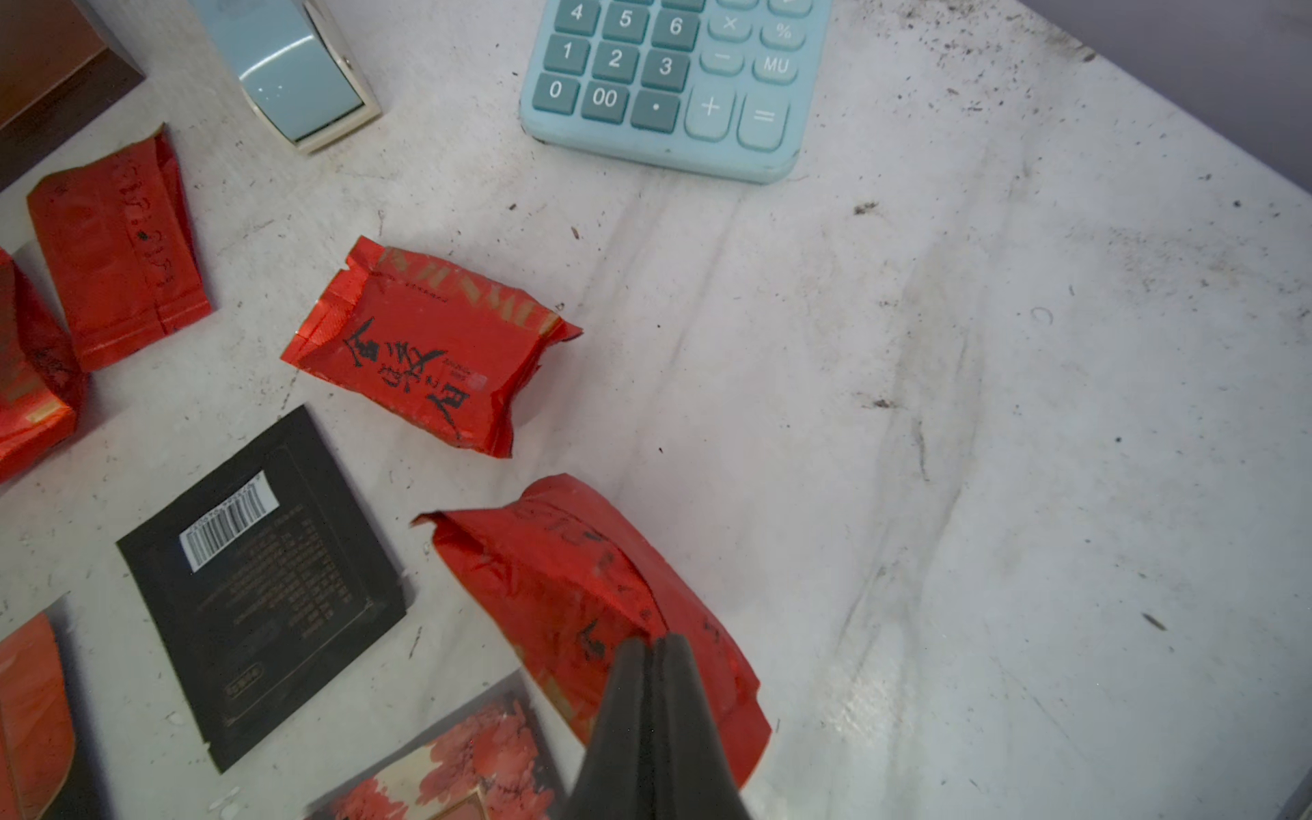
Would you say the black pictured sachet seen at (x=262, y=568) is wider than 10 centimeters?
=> No.
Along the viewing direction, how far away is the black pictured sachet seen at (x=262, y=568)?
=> Roughly 16.5 centimeters.
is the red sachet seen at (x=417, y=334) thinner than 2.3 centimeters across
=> No.
